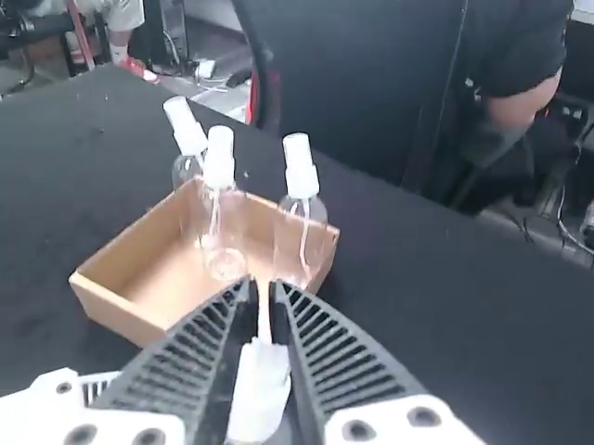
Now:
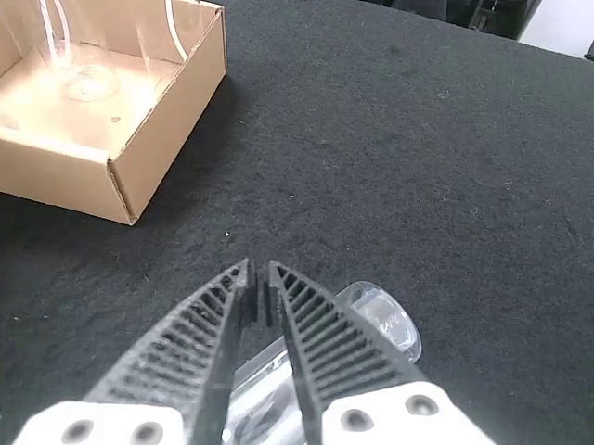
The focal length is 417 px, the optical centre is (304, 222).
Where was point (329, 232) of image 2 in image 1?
hidden
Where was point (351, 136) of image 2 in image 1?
[423, 323]
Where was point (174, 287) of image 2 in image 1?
out of view
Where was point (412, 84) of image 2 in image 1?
[481, 275]
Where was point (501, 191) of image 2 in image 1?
[551, 402]
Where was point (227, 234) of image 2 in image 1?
hidden
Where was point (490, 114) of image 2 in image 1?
[549, 317]
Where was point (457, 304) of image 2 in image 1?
out of view
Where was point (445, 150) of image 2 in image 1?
[505, 351]
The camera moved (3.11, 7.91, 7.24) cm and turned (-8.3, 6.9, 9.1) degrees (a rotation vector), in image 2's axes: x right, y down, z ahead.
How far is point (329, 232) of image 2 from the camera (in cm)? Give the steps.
In image 1: hidden, so can't triangulate
Estimated depth: about 24.3 cm
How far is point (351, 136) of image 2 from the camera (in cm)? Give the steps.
In image 1: (423, 323)
Lens distortion: small
With the camera's turn undone = (423, 323) rotated by (8.3, -6.9, -9.1) degrees = (377, 244)
Parallax in y = 244 - 136 = 108 px
Pixels from centre = 244 - 222 = 22 px
Depth = (focal length * move down - pixels from centre * move ahead) / parallax = (417 * 7.91 - 22 * 7.24) / 108 = (3298.47 - 159.28) / 108 = 3139.19 / 108 = 29.1 cm
